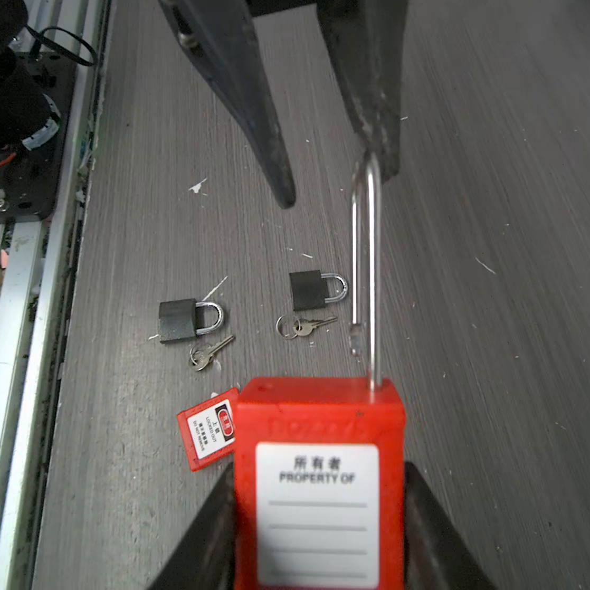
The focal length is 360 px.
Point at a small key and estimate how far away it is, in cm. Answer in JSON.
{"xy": [200, 358], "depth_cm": 28.8}
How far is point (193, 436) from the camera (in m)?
0.249
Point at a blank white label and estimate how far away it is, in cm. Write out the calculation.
Position in the image: (316, 483)
Edges: (257, 515), (379, 514)
Size in pixels = √((379 - 257)² + (515 - 514)²) = 122 px
Physical size ≈ 2.7 cm
Depth = focal length · physical size / size in pixels = 360 · 2.7 / 122 = 8.0 cm
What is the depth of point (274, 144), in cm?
9.9
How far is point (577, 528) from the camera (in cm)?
26.6
